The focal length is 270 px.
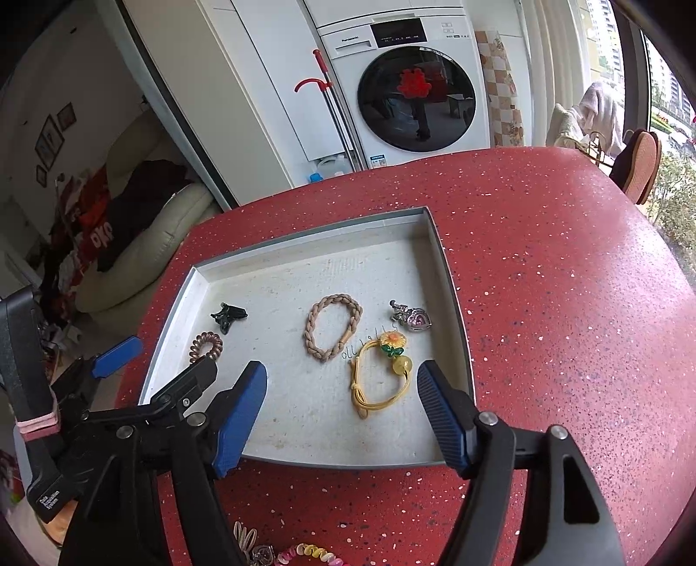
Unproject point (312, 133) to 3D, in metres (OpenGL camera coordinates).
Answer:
(-0.124, 0.741, -1.039)

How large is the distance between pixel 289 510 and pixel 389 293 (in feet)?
0.629

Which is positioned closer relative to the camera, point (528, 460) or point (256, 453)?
point (528, 460)

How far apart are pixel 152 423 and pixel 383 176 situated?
0.387m

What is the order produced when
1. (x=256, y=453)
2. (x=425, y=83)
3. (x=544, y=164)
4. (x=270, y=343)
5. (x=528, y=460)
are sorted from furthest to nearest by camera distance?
(x=425, y=83) > (x=544, y=164) > (x=270, y=343) > (x=256, y=453) > (x=528, y=460)

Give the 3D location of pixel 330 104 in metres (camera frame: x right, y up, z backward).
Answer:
(-0.034, 0.664, -0.746)

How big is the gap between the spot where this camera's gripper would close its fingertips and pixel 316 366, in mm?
81

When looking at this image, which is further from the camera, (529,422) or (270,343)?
(270,343)

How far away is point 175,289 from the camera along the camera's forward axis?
0.372 metres

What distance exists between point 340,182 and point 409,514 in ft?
1.344

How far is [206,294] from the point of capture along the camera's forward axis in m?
0.319

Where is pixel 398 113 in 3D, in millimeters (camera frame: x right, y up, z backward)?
(240, 759, -899)

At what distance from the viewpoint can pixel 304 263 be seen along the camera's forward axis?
287mm

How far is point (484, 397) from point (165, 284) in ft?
1.561

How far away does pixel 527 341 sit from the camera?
0.162 m

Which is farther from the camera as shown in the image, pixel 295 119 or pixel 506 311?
pixel 295 119

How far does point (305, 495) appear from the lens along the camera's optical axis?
5.85 inches

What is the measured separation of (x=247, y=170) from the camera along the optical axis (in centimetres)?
88.8

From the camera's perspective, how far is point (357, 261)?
0.859 feet

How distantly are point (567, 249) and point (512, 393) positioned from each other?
0.160 m

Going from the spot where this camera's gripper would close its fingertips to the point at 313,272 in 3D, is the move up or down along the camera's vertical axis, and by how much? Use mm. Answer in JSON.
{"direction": "up", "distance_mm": 62}

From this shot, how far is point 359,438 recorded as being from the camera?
16.2cm

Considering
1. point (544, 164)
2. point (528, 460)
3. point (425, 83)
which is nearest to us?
point (528, 460)

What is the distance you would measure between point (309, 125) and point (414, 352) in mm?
1164

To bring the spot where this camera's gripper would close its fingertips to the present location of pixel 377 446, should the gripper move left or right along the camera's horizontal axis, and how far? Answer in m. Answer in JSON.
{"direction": "right", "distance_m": 0.023}

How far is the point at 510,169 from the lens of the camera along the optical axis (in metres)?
0.285

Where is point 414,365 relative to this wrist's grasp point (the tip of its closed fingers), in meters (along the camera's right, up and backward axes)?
(0.051, -0.011, -0.050)
